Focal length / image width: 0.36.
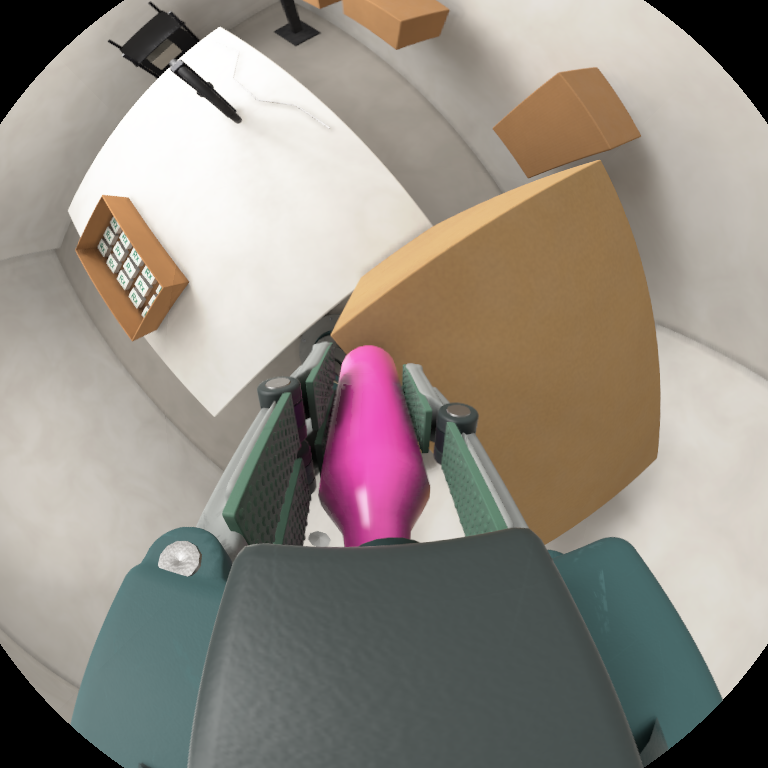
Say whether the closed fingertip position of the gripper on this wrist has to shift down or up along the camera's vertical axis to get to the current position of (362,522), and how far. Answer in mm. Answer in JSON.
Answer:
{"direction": "down", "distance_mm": 39}

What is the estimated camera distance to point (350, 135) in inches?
33.32

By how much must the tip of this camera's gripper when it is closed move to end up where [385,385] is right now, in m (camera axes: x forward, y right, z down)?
(-0.012, 0.010, -0.007)

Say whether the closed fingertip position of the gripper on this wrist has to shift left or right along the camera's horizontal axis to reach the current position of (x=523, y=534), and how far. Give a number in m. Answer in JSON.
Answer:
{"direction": "right", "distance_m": 0.023}

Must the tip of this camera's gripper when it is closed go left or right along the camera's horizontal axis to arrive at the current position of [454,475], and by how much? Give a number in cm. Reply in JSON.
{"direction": "right", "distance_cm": 3.8}

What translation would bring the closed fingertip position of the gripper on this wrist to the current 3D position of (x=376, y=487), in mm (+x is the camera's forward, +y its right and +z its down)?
(-81, 6, 29)

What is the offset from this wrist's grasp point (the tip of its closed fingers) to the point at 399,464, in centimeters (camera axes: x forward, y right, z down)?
(-7.3, 1.5, 2.2)

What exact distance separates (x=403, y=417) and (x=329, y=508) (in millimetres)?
59

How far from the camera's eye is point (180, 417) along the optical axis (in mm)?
2206

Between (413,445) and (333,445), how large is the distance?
0.115 feet

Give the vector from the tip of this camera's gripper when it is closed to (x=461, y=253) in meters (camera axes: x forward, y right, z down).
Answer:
(0.056, 0.080, -0.128)

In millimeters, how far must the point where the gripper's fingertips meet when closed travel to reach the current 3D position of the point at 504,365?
177

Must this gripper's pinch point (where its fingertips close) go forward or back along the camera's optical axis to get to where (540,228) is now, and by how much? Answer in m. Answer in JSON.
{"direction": "forward", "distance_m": 0.044}

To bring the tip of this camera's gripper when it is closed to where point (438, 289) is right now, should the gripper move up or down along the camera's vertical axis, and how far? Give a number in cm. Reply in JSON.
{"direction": "up", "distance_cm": 9.6}

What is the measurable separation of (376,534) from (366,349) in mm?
161

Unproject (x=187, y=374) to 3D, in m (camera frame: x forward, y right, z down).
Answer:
(1.262, -1.070, -0.052)

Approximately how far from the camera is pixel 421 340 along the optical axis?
266mm

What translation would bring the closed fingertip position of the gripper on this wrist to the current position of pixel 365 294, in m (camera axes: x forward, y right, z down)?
(0.176, -0.015, -0.125)

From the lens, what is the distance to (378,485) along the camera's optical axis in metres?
0.095

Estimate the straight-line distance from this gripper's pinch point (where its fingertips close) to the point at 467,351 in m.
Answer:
0.141
